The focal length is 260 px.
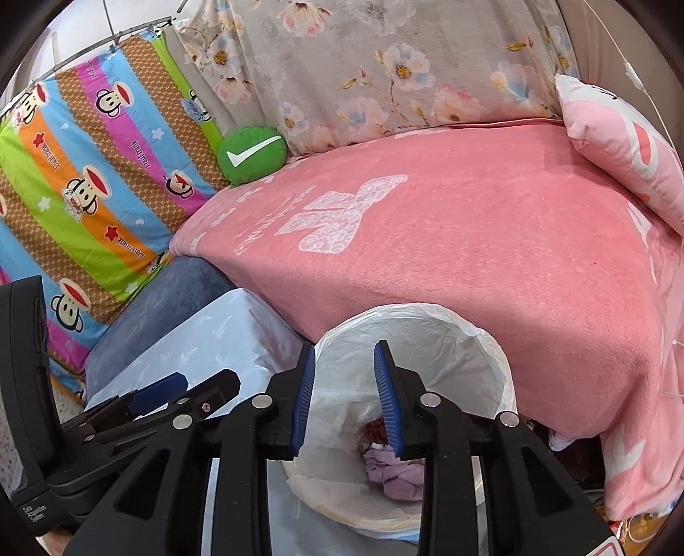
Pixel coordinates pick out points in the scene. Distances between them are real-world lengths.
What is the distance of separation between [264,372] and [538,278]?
367 mm

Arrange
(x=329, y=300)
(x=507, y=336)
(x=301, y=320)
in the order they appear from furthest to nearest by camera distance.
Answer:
(x=301, y=320) → (x=329, y=300) → (x=507, y=336)

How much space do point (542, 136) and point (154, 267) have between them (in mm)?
1485

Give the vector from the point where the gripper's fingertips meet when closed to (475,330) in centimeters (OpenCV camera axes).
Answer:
(13.5, 0.7, 11.8)

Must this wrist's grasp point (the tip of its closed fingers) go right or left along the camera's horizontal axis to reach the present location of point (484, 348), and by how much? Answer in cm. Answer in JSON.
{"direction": "right", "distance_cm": 14.0}

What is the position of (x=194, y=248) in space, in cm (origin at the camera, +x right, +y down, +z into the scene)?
(-52.3, -13.7, 81.7)

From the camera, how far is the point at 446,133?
0.65 m

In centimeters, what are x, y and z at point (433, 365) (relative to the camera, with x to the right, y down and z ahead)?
(12.7, 11.0, 35.1)

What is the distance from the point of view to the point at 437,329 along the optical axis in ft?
0.97

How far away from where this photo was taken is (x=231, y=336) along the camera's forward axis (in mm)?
430

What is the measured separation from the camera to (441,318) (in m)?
0.28

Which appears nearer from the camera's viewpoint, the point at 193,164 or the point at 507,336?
the point at 507,336

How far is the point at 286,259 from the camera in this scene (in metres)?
0.46

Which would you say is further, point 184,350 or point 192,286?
point 192,286

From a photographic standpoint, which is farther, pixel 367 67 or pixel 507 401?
pixel 367 67

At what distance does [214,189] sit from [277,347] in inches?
40.97

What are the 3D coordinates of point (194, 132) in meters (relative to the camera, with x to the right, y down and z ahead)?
(-0.716, -0.744, 0.959)

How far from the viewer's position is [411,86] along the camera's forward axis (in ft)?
2.09

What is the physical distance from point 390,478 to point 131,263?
1177 mm

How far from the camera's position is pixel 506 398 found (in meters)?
0.18

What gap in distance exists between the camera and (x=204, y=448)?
0.06m

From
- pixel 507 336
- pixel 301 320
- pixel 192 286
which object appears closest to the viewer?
pixel 507 336

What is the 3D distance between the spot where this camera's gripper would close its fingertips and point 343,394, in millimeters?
246

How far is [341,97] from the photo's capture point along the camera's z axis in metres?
0.79

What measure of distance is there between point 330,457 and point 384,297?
227mm

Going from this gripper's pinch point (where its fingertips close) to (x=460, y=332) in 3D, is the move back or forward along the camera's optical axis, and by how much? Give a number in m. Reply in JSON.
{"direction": "forward", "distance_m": 0.135}

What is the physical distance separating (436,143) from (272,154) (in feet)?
2.65
